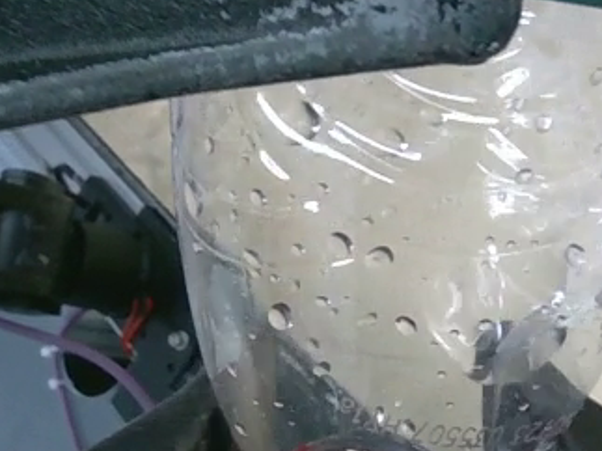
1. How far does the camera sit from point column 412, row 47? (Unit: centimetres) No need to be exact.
6 cm.
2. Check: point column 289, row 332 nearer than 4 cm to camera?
Nope.
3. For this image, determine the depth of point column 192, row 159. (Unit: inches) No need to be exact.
3 in.
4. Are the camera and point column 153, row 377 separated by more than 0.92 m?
Nope.
